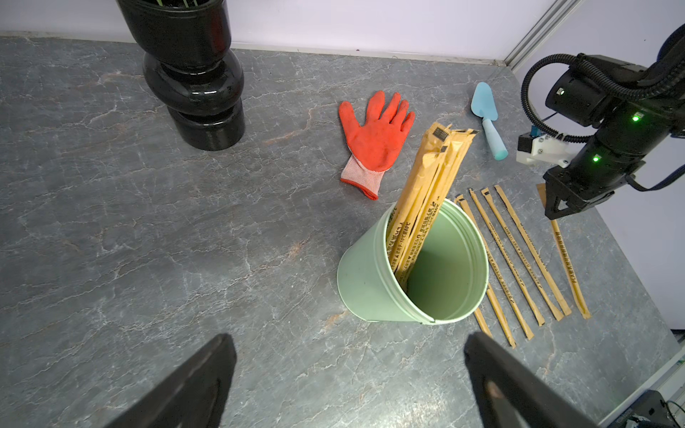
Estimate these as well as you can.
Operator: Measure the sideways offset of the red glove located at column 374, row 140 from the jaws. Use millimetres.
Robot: 52 mm to the right.
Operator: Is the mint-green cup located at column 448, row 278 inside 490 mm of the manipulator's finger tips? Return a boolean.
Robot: True
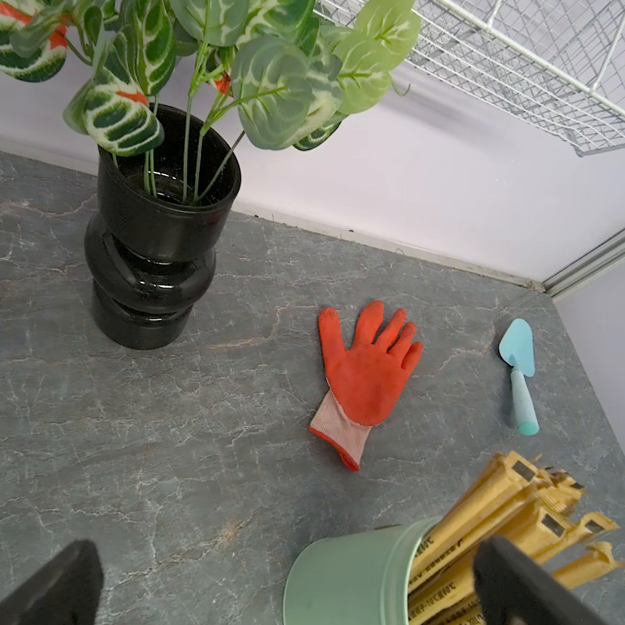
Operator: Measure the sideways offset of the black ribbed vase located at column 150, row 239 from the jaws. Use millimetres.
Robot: 86 mm to the left.
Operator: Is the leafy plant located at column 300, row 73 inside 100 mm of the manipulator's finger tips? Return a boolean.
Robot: False
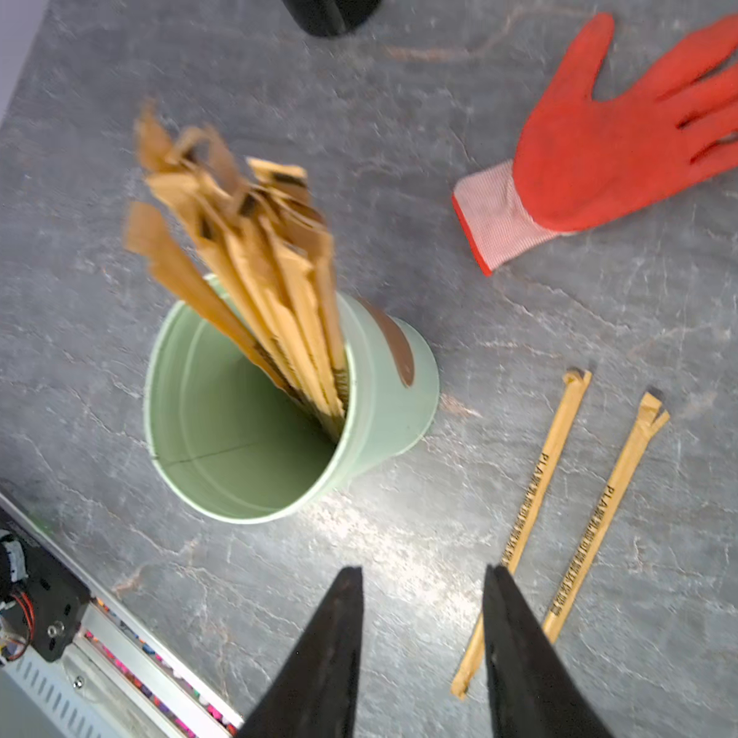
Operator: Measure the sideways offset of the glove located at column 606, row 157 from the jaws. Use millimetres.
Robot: 126 mm to the right.
